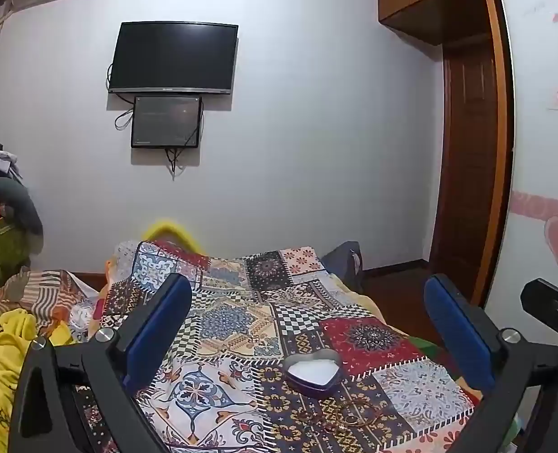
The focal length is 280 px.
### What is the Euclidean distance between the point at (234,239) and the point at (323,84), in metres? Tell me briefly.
That's roughly 1.14 meters.

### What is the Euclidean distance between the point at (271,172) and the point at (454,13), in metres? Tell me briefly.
That's roughly 1.69 meters.

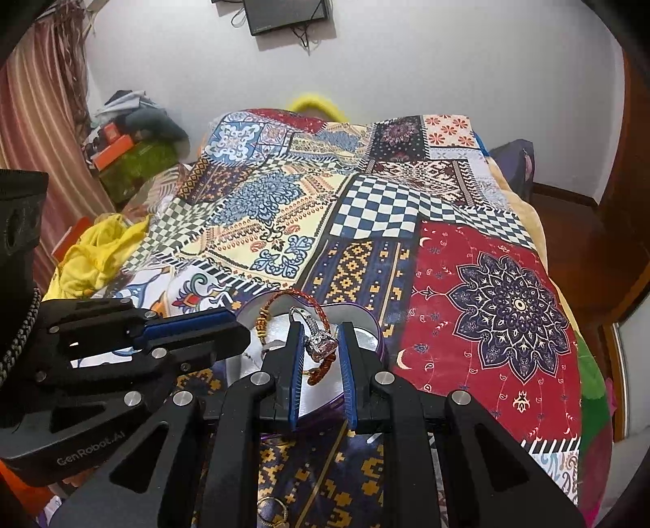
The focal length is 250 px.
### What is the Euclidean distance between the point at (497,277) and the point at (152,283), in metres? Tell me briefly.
That's roughly 0.33 meters.

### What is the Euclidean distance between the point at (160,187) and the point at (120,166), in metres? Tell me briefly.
That's roughly 0.62 meters.

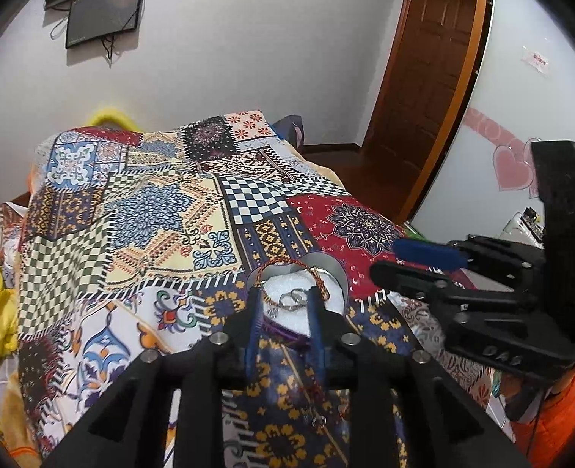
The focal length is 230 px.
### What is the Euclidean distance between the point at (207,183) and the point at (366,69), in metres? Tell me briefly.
That's roughly 1.94 meters.

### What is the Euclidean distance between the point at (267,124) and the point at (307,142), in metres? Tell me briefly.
That's roughly 1.21 meters.

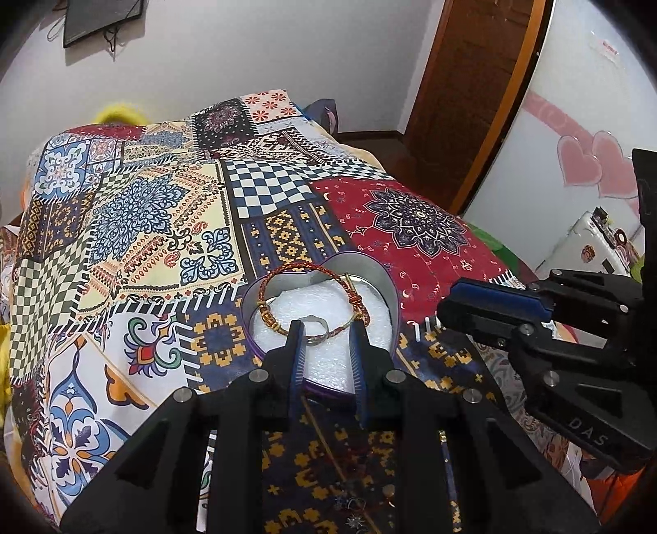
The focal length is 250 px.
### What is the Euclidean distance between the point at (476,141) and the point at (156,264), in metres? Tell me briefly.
That's roughly 1.78 meters.

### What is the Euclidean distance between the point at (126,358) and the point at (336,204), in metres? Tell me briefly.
That's roughly 0.23 meters.

